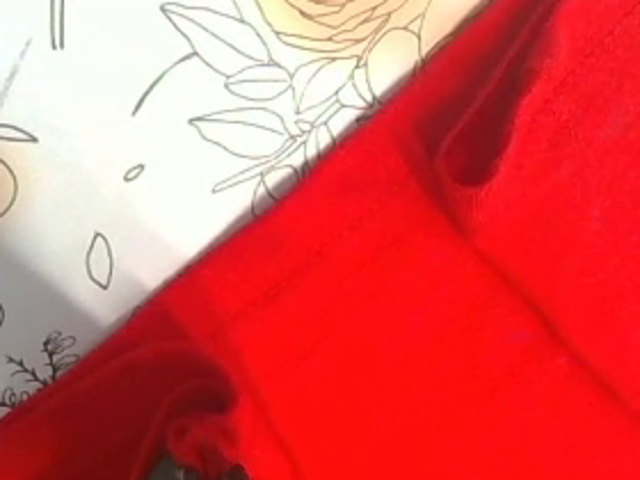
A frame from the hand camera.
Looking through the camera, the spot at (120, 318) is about fourteen centimetres away.
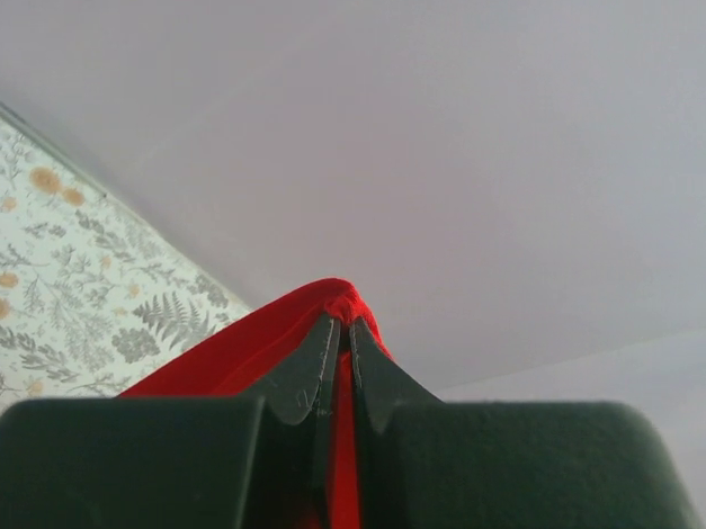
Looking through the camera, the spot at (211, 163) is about sixty-six centimetres away.
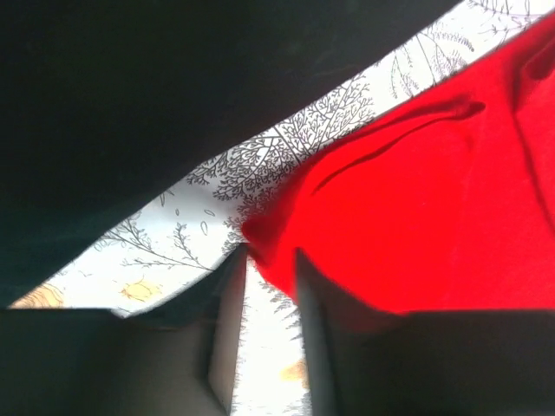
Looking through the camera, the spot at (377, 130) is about fifteen centimetres away.
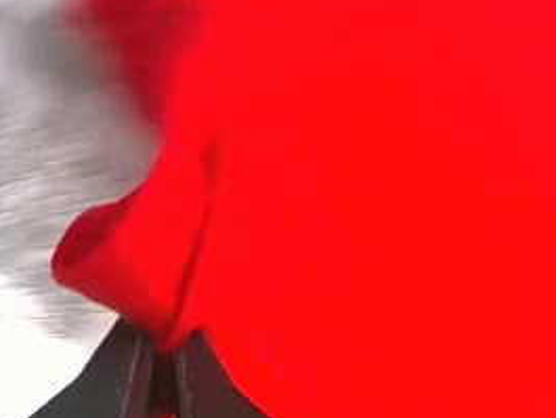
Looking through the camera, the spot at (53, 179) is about twenty centimetres away.
